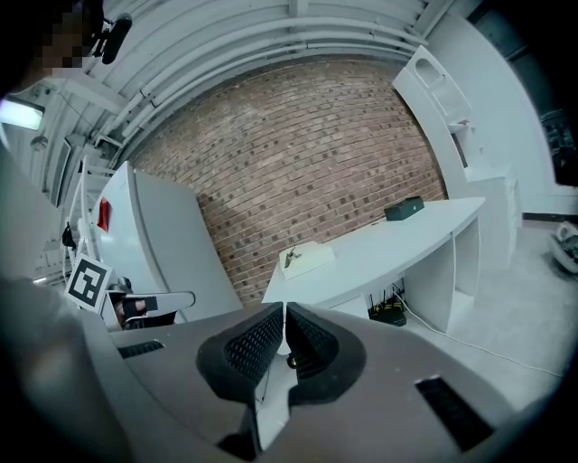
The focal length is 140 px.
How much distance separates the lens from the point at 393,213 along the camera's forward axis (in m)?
0.718

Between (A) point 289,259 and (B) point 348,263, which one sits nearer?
(B) point 348,263

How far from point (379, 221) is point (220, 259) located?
1231 millimetres

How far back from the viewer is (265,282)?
3.341 feet

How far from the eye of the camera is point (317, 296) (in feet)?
1.298

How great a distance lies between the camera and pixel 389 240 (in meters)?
0.524

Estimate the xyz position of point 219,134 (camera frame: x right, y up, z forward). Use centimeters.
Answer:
(-54.6, 82.3, 90.5)

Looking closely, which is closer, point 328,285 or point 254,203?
point 328,285

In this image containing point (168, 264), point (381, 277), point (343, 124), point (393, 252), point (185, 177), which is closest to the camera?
point (381, 277)

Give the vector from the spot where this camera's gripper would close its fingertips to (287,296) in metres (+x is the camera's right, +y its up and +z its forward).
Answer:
(0.014, -0.164, 0.356)

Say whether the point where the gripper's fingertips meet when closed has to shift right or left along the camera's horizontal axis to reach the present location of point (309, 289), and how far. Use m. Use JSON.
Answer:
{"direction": "right", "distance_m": 0.088}

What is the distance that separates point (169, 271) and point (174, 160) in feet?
3.474

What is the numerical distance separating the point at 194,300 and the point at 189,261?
57.8cm

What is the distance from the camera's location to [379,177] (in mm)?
904

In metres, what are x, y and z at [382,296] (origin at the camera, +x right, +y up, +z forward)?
(0.780, -0.494, 0.916)

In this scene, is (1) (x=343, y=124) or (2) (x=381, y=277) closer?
(2) (x=381, y=277)

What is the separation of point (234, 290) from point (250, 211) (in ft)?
1.972

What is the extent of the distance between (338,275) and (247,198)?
0.792 m

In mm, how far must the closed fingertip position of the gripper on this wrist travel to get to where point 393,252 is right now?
502

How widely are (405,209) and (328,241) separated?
54.7cm

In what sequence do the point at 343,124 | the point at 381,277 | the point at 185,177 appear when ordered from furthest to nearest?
the point at 185,177, the point at 343,124, the point at 381,277

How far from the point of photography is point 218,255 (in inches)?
39.61

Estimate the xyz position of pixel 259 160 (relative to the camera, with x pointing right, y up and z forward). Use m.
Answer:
(-0.192, 0.547, 0.924)

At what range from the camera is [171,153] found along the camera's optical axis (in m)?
0.928

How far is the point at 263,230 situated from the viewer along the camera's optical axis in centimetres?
97.7

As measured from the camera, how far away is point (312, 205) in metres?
0.948

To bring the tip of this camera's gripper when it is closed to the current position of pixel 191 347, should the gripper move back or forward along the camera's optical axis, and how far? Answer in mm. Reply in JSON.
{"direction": "back", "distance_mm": 66}
